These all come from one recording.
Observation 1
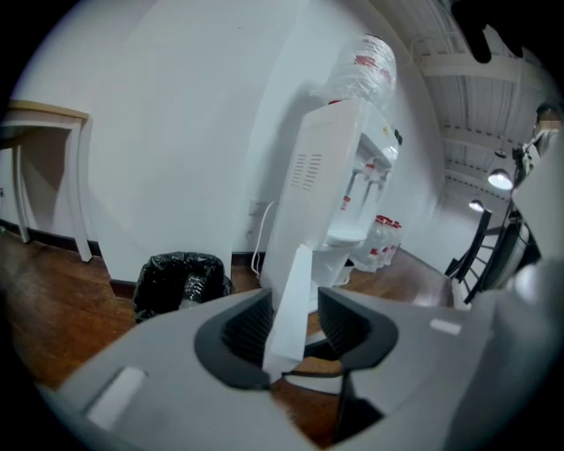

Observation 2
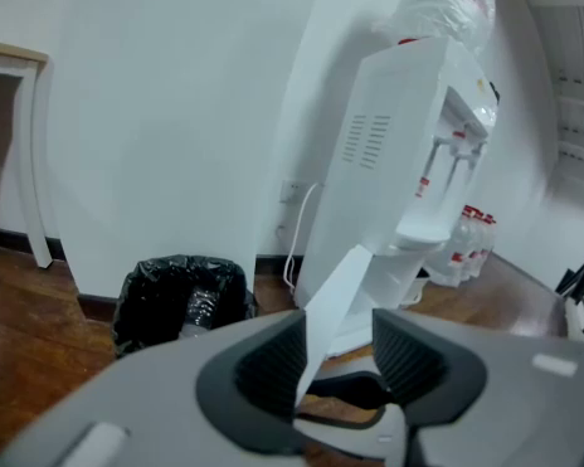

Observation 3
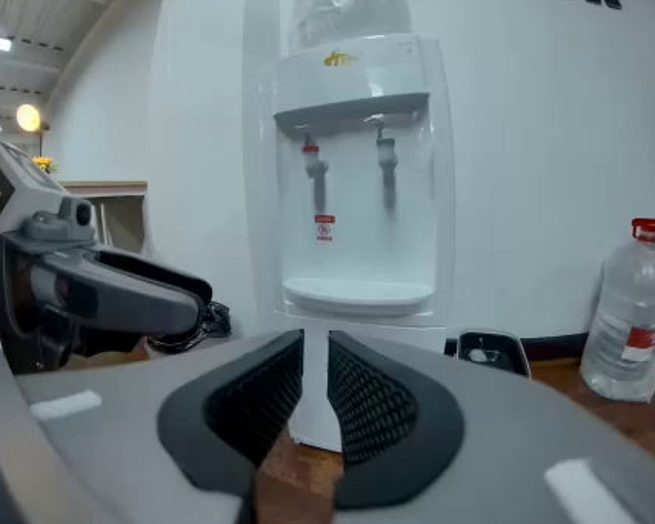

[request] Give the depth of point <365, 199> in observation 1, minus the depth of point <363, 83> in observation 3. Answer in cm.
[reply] 16.7 cm
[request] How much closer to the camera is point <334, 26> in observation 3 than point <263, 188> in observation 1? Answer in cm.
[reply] 35.5 cm
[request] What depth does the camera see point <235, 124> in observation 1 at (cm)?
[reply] 29.4 cm
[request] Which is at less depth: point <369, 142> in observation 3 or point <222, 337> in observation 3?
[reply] Point <369, 142> in observation 3
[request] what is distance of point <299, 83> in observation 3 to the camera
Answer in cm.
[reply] 28.6 cm
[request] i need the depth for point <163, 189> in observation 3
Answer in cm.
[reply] 69.0 cm
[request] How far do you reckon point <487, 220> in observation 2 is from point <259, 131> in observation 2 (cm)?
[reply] 154.7 cm
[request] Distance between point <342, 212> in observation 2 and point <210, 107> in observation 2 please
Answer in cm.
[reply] 35.1 cm
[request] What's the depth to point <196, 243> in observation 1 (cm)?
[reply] 36.4 cm
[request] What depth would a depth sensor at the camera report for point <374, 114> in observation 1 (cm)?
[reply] 25.6 cm
